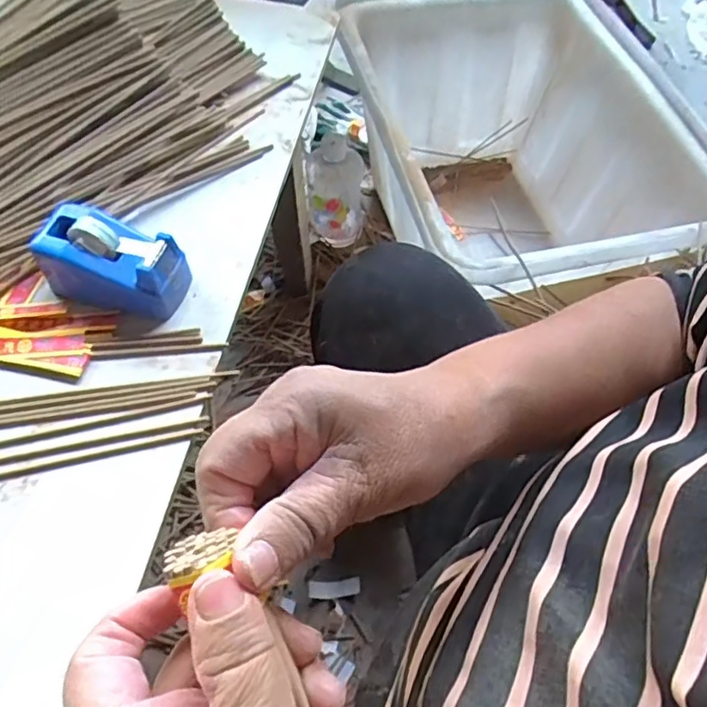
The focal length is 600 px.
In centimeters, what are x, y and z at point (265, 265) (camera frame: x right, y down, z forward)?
(-14.8, -14.8, 102.0)

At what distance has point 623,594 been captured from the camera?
188 mm

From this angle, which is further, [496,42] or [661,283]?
[496,42]

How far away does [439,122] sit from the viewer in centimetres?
111.7

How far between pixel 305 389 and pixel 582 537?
0.11 meters

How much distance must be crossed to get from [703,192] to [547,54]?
345mm

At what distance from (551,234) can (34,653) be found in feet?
3.21

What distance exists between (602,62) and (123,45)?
28.91 inches

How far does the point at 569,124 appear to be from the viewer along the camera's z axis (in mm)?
994

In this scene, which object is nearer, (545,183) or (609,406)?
(609,406)

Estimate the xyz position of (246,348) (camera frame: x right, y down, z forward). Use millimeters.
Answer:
(-161, -8, 924)

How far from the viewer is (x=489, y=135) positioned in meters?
1.12

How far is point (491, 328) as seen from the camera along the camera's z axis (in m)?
0.46

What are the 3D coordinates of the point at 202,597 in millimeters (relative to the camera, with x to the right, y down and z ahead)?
(-43, 70, 175)

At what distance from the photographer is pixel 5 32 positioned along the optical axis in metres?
0.55

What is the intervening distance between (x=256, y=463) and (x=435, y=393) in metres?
0.07

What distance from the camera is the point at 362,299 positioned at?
0.47 m

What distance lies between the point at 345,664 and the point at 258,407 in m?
0.64

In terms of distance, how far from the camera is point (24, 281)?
0.48 metres

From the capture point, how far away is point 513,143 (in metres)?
1.13

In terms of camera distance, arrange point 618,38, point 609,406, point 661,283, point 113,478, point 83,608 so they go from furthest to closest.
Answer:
point 618,38, point 113,478, point 83,608, point 661,283, point 609,406

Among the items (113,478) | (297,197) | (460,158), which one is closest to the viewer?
(113,478)

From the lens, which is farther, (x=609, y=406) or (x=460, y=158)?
(x=460, y=158)
